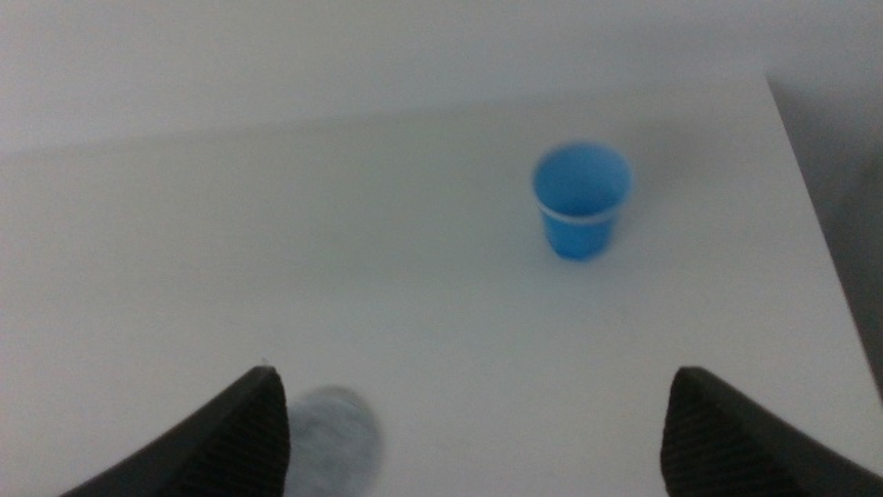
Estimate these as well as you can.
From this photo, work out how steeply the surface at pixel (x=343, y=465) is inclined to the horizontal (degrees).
3°
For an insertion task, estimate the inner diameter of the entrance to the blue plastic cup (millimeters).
62 mm
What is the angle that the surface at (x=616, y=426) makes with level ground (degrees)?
0°
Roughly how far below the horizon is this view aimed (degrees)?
56°
